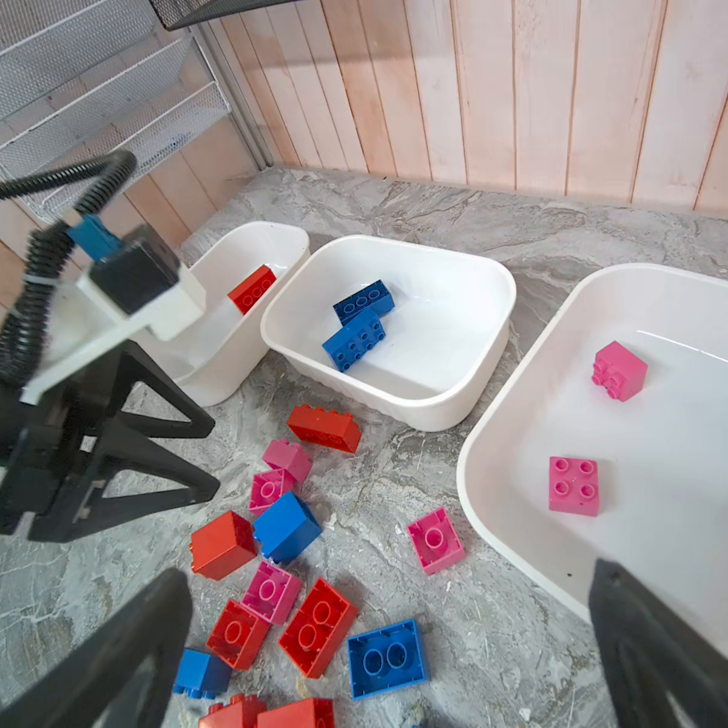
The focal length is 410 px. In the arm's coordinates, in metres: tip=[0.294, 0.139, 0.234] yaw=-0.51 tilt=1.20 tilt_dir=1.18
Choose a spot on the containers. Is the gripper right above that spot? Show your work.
Containers: at (511, 296)
Where the gripper would land: (483, 679)
Offset right in the picture: about 0.072 m
Offset up in the picture: about 0.240 m
Picture right, in the arm's axes = (cos(yaw), sin(yaw)) = (cos(-0.51), sin(-0.51)) = (0.873, -0.488)
Picture up, in the arm's axes = (-sin(yaw), cos(yaw)) = (0.488, 0.873)
Move = offset right * picture right + offset up * picture up = 0.072 * (0.873, -0.488) + 0.240 * (0.488, 0.873) = (0.180, 0.174) m
Target = tip + move = (0.294, 0.139) + (0.180, 0.174) = (0.474, 0.313) m
Distance to move = sqrt(0.180^2 + 0.174^2) = 0.250 m
Lined up (within 0.02 m)? 0.250 >= 0.02, so no
